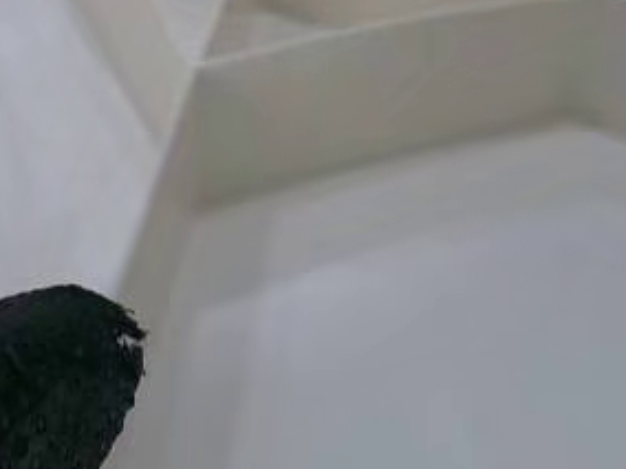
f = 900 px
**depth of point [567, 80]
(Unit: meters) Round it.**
~0.23 meters

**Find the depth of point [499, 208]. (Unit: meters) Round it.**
~0.20 meters

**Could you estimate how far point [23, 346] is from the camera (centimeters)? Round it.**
~8 centimeters

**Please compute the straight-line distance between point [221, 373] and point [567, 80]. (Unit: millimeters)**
~124 millimeters

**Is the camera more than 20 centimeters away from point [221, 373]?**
No

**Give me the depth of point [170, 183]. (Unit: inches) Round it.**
~7 inches

